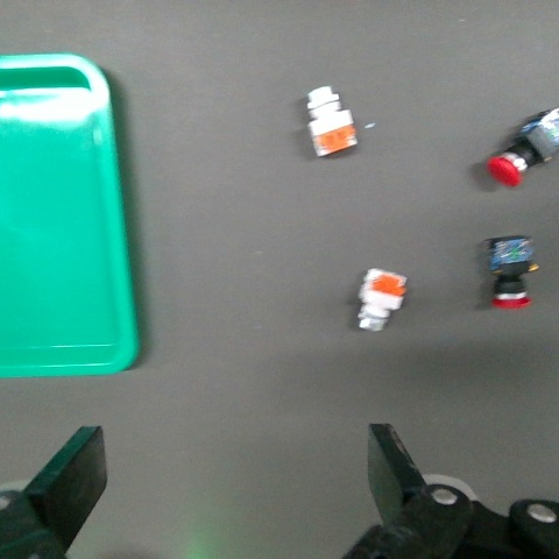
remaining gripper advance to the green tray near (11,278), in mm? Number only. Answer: 346
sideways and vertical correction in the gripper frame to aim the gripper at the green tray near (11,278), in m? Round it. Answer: left 0.28; up 0.04
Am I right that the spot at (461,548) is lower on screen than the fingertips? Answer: yes
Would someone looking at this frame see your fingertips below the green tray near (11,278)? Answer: yes
